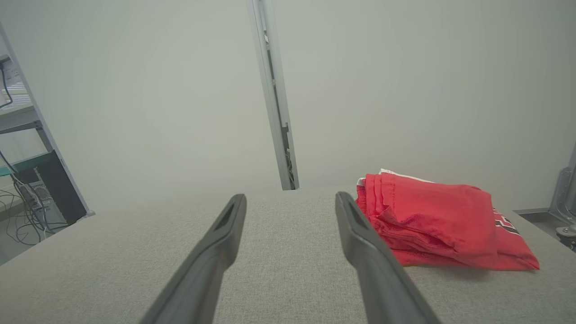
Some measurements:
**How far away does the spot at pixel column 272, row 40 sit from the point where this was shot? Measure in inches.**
27.5 in.

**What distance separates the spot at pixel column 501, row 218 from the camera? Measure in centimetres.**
28.9 cm.

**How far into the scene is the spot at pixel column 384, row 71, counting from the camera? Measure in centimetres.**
67.8 cm.

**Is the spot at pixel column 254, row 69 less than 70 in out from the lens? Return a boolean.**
True

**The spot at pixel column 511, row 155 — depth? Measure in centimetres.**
67.0 cm.

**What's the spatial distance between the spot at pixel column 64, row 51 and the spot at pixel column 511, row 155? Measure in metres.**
1.564 m.

